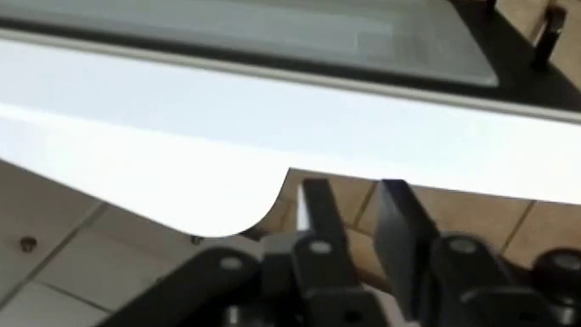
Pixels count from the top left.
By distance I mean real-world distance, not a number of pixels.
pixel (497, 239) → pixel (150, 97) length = 127.2 cm
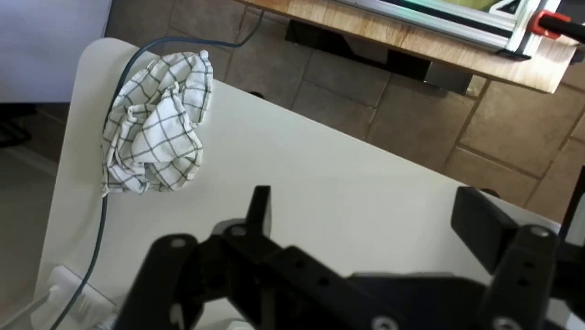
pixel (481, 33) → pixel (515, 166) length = 89.2 cm
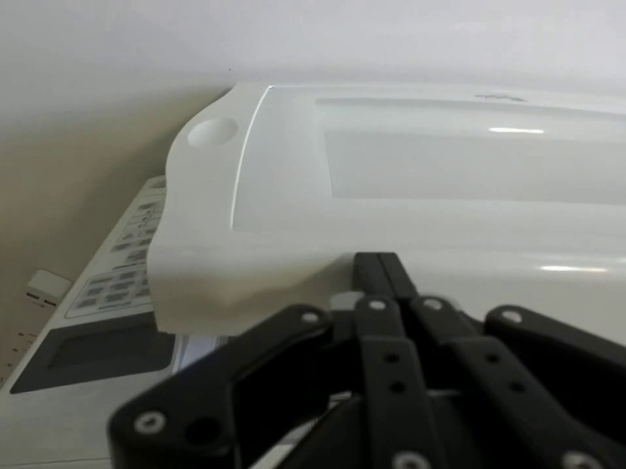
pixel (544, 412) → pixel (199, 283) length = 12.1 cm
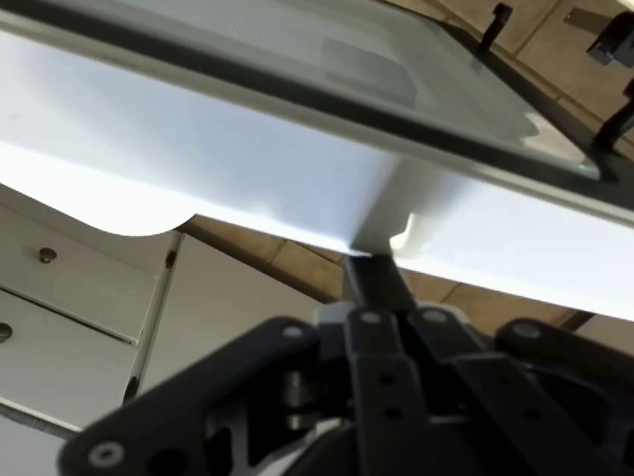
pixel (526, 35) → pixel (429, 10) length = 20.3 cm
